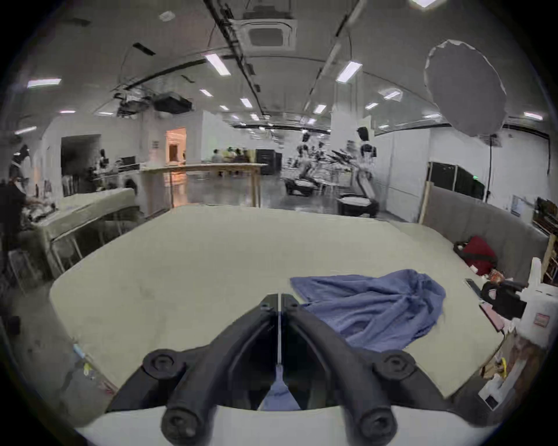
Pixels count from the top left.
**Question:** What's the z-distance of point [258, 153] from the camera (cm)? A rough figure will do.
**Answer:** 726

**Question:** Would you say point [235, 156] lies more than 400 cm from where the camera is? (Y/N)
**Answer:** Y

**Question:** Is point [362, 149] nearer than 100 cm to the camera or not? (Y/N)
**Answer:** N

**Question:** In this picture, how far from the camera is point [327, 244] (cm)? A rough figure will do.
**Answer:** 69

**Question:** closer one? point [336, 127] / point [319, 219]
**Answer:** point [319, 219]

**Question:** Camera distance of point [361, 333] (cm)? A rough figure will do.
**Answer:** 26

